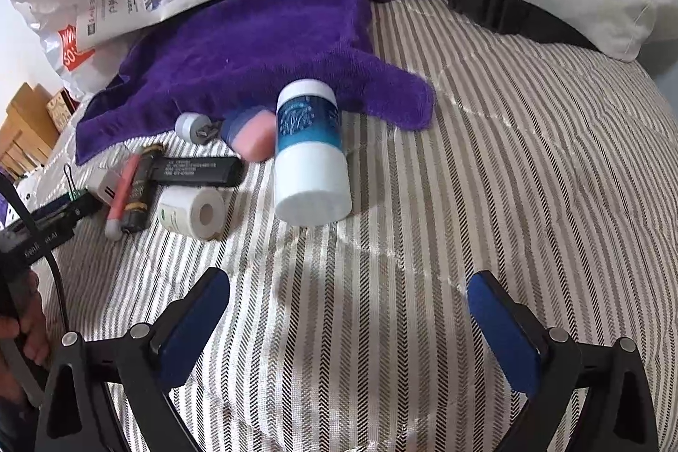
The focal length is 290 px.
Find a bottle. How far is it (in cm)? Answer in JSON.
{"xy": [312, 156], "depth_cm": 12.5}
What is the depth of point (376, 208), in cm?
14.4
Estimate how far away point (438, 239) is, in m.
0.13
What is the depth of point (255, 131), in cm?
16.6
